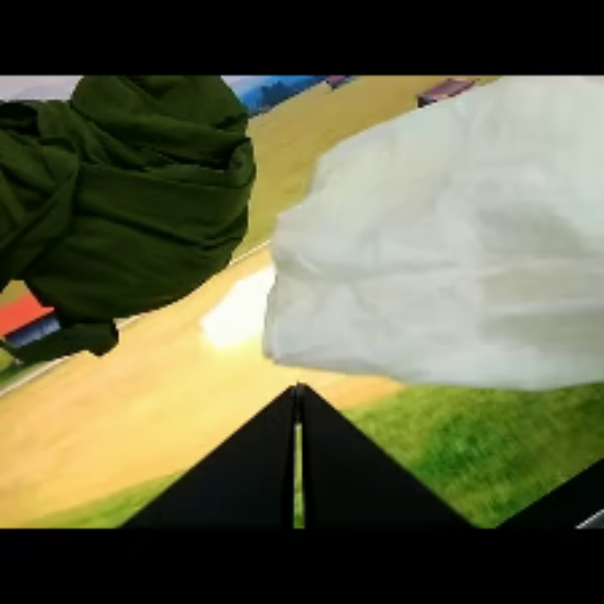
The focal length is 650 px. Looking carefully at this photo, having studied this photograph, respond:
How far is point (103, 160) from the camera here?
2.051 feet

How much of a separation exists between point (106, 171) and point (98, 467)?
0.27 meters

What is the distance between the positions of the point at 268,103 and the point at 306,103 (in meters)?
0.04

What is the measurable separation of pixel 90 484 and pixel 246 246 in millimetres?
268

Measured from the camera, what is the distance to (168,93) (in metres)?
0.69

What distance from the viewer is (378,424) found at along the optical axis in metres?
0.59

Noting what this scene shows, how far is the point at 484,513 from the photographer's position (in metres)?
0.57

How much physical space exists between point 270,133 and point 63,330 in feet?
0.98

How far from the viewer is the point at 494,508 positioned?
57.2cm

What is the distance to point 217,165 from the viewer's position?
0.66 metres

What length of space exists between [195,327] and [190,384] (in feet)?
0.18

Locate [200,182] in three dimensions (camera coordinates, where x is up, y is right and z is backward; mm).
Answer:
(119, -74, -591)

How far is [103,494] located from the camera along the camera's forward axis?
1.878 feet

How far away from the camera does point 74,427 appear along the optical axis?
0.59 m

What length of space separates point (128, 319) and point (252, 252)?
138 millimetres

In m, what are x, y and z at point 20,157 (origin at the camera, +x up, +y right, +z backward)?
(0.145, -0.245, -0.605)

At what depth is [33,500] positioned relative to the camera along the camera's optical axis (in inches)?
22.42

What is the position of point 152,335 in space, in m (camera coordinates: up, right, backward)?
(-0.023, -0.124, -0.620)
